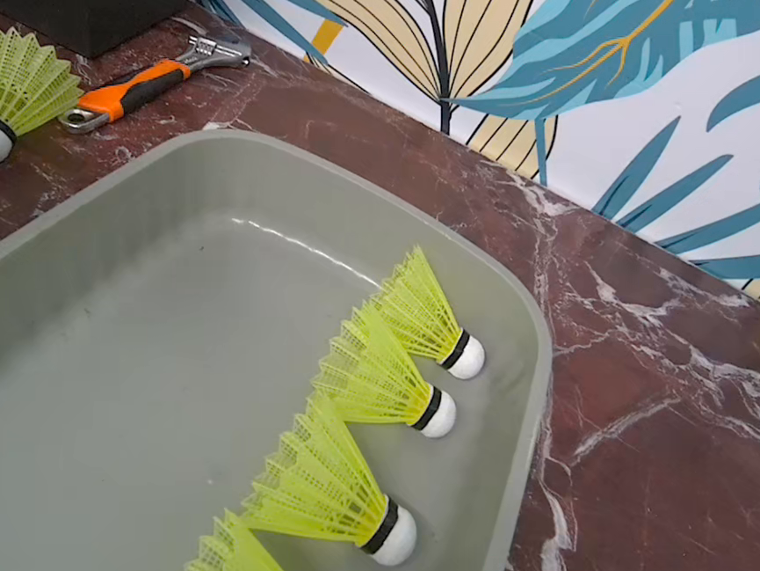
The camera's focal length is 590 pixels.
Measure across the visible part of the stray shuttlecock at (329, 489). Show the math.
Physical size ≈ 8.3 cm
Opposite edges: (274, 454), (414, 544)
Apparent size = √((414 − 274)² + (544 − 454)²) = 166 px
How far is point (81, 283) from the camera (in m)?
0.325
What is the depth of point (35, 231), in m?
0.287
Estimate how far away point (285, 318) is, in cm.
36.9
